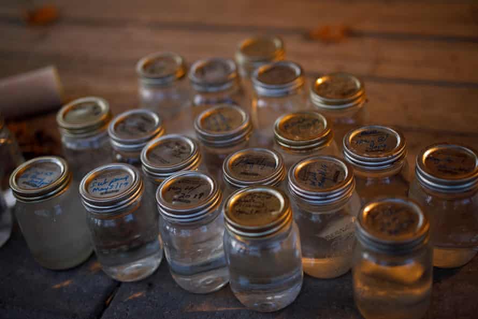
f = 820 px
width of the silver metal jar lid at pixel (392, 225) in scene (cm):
7.1
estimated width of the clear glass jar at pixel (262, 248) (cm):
7.6
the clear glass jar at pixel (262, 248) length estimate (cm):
12.8
